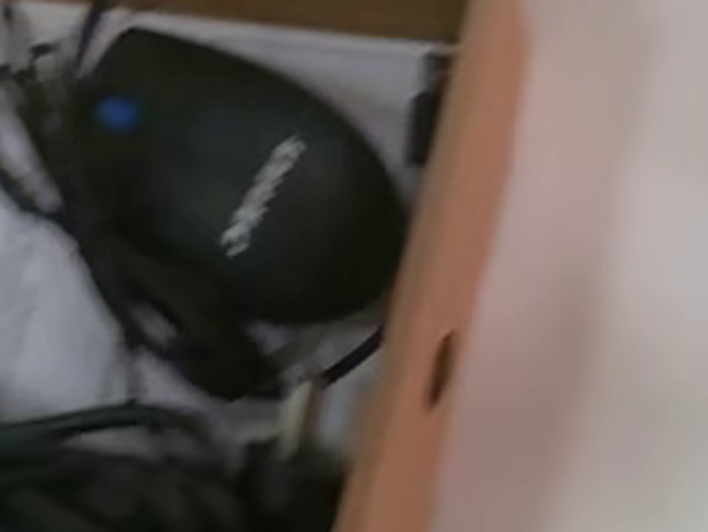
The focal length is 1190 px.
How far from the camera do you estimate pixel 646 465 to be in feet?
0.92

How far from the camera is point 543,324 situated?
293 millimetres

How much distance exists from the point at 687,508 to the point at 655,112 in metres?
0.09

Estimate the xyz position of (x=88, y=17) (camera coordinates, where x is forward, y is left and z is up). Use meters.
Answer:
(0.330, 0.076, 0.070)

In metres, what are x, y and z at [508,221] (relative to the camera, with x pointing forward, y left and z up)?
(0.298, -0.038, 0.011)

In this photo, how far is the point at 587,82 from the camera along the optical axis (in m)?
0.30

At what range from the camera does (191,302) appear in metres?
0.30

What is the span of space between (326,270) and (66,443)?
0.285 ft

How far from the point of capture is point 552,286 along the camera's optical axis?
0.961 ft

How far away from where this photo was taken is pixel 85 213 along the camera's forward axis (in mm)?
307

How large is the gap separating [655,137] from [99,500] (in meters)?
0.17

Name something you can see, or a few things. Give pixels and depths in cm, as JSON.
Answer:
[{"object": "black mouse", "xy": [240, 175], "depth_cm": 28.9}]

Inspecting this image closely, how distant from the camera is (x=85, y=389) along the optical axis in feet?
1.07

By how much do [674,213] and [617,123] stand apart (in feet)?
0.09

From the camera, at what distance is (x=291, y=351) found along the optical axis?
0.30 metres
